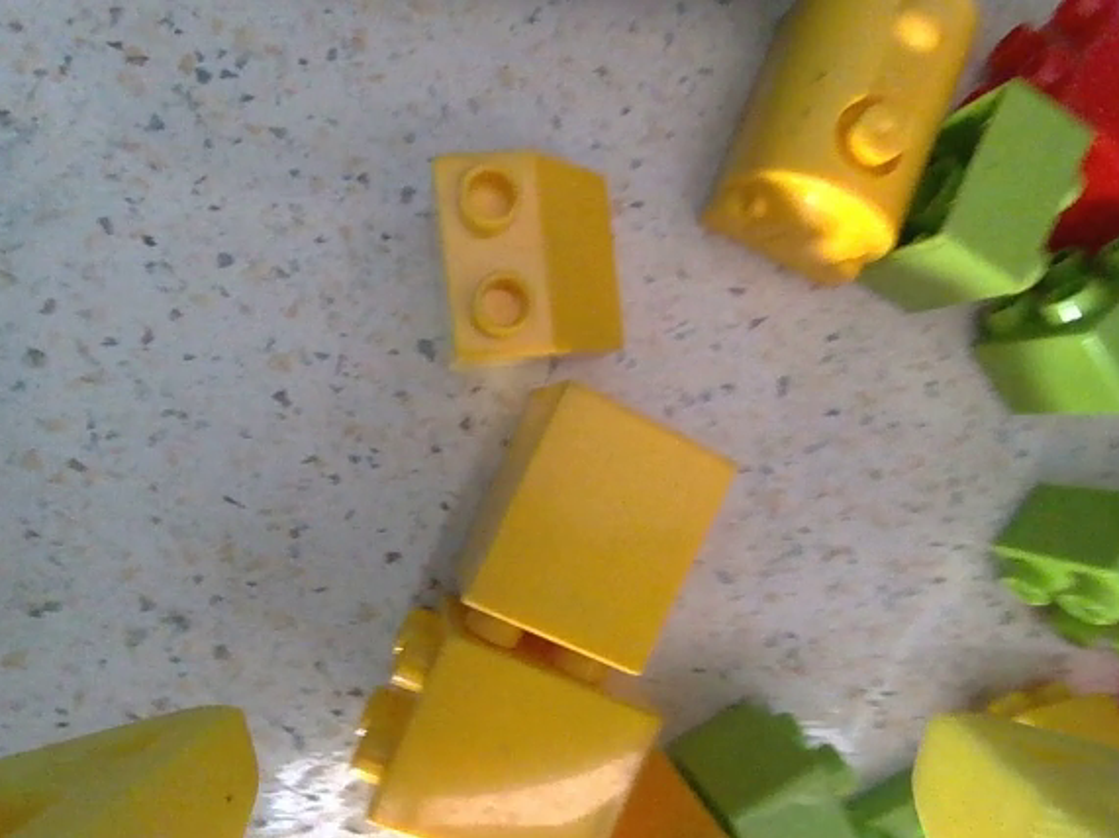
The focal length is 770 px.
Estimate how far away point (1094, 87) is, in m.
0.13
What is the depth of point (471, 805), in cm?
11.9
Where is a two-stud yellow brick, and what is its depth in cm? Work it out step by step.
Location: (520, 257)
Endpoints: (516, 152), (540, 356)
Size in pixels = sqrt((540 - 516)^2 + (356 - 152)^2) = 205 px
True size: about 3.1 cm
Distance = focal length * true size / size in pixels = 770 * 3.1 / 205 = 11.6 cm
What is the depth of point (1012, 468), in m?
0.17
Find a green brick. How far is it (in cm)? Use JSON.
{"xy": [778, 768], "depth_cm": 13.8}
